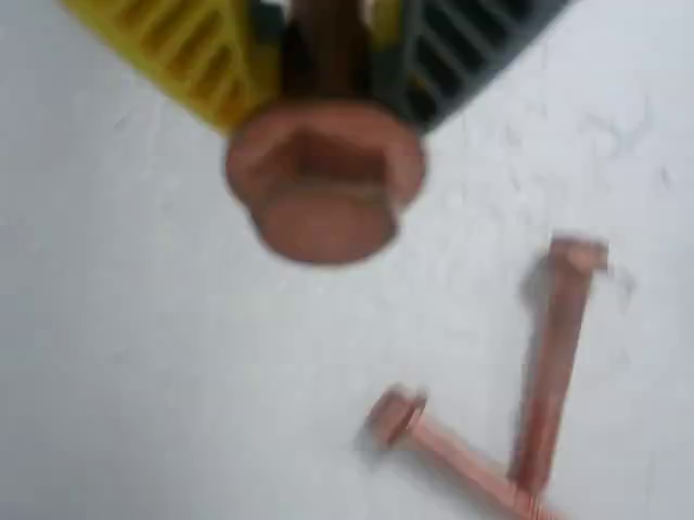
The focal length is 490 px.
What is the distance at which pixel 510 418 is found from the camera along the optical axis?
28.2cm

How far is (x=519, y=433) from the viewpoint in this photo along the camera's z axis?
0.278 m

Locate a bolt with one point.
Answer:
(322, 184)

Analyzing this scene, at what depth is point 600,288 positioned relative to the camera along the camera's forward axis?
284mm

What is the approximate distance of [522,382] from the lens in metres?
0.283

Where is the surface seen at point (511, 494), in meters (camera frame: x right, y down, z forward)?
(0.090, 0.129, 0.270)

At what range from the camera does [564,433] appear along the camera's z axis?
10.93 inches

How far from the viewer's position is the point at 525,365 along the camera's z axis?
0.284 m

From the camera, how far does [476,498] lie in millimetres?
279

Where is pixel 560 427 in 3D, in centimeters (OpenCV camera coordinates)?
(11.9, 9.3, 27.4)

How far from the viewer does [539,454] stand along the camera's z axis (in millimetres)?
269
